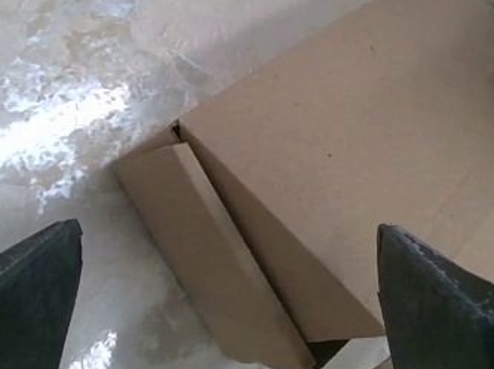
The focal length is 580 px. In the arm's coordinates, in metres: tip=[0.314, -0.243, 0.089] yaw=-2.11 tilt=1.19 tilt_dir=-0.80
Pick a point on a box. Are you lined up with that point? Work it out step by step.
Box: pixel (405, 117)
Going straight down, the gripper lands at: (111, 255)
Offset right in the image ≈ 0.082 m
Offset up in the image ≈ 0.049 m
Image right, in the arm's axes = (cos(yaw), sin(yaw)) = (cos(-2.11), sin(-2.11)) = (-0.513, -0.858)
Image up, in the arm's axes = (-sin(yaw), cos(yaw)) = (0.858, -0.513)
Move = offset right × image right + offset up × image up = 0.082 × (-0.513, -0.858) + 0.049 × (0.858, -0.513) = (0.000, -0.095) m
Target = tip + move = (0.314, -0.243) + (0.000, -0.095) = (0.314, -0.338) m
Length of the move = √(0.000² + (-0.095)²) = 0.095 m
Lined up (within 0.02 m)? 0.095 ≥ 0.02, so no
